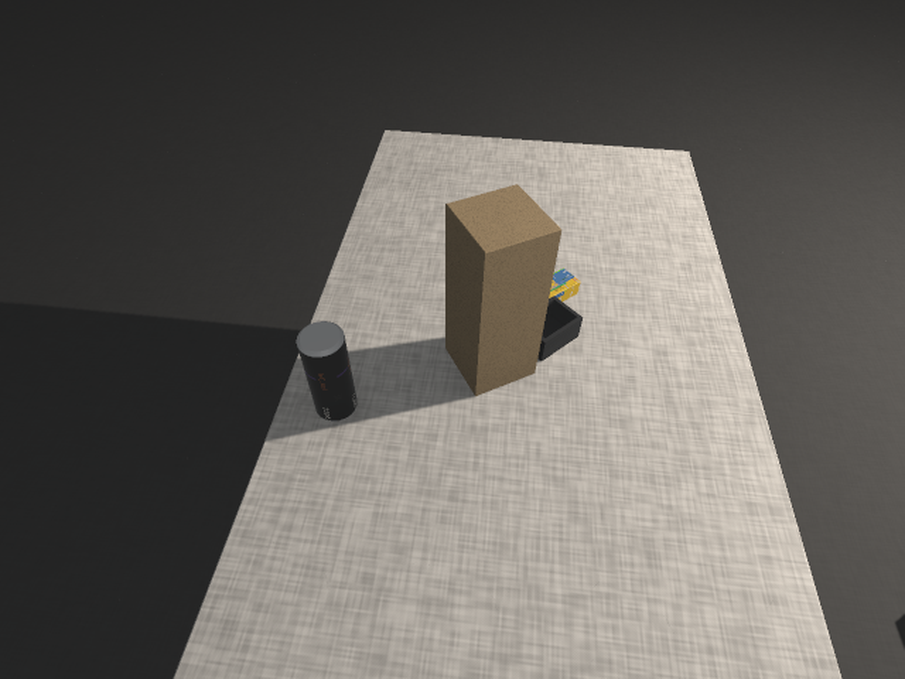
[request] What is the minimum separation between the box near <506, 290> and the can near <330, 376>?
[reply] 5.5 inches
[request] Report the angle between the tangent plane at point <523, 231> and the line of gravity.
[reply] 90°
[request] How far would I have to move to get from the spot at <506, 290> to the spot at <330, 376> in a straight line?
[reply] 8.7 inches
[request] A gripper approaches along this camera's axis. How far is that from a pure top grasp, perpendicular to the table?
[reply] 42°
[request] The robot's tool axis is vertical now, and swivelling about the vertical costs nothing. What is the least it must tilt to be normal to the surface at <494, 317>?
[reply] 90°
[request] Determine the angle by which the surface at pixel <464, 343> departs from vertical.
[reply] 0°
